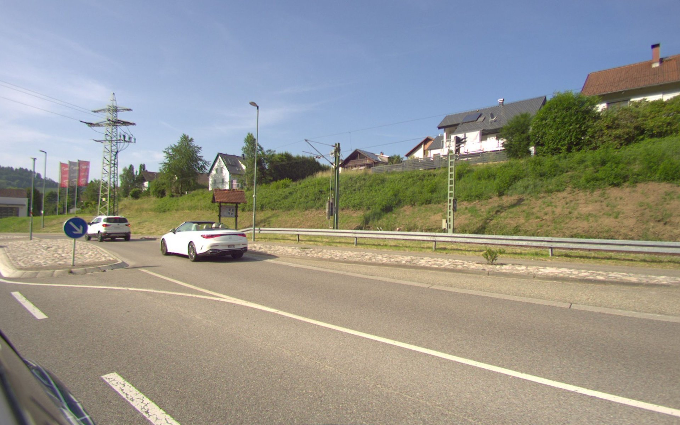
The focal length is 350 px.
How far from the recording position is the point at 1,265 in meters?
10.6

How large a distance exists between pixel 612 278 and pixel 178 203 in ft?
238

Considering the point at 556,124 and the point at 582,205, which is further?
the point at 556,124

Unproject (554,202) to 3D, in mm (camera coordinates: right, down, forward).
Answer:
(14166, -586, 22742)

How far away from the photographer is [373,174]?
41.7 meters

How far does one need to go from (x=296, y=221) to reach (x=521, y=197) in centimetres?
2265

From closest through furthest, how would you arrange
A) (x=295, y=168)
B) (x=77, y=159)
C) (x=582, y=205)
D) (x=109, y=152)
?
(x=582, y=205) < (x=109, y=152) < (x=77, y=159) < (x=295, y=168)

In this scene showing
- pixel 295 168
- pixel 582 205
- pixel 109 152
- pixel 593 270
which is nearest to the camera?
pixel 593 270

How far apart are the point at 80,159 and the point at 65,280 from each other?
45.7m

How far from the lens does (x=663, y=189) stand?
63.6 feet

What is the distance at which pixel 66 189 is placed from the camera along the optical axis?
4556 centimetres

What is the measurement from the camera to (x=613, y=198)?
20.6 metres

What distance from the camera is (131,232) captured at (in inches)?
881

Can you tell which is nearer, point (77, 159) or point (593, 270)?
point (593, 270)

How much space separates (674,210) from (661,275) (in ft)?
45.3

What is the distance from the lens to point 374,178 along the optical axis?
1526 inches

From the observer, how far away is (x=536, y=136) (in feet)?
92.9

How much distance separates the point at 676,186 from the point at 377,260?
19244 millimetres

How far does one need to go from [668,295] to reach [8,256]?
1863cm

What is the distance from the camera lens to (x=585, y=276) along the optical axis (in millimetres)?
8005

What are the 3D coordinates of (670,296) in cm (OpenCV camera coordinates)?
(615, 152, 647)

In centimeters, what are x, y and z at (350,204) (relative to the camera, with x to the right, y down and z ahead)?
(162, -67, 3651)
